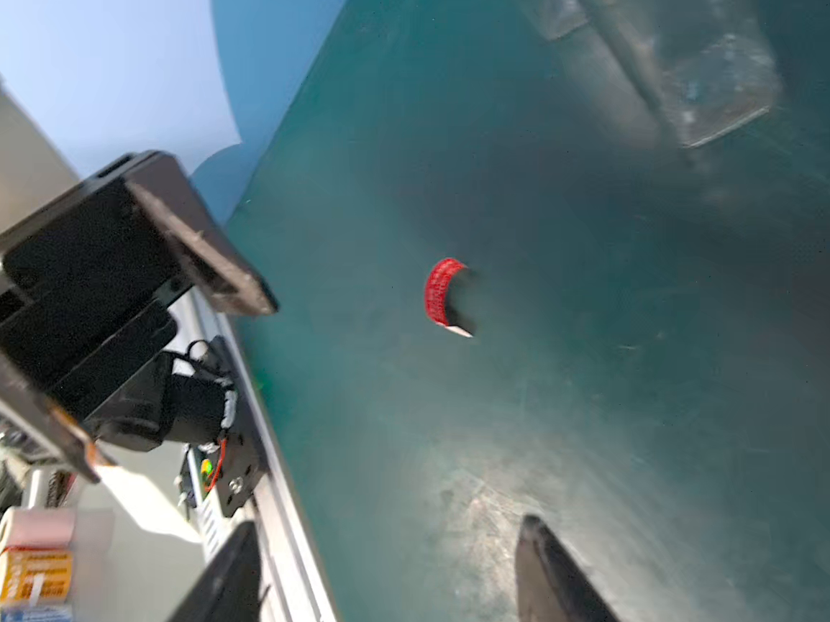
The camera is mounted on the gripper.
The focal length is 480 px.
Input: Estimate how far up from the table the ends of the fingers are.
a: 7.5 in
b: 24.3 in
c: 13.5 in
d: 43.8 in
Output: a
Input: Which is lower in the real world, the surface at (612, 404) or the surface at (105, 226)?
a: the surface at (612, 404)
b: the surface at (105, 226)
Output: a
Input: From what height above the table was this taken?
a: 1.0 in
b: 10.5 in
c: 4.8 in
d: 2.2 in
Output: b
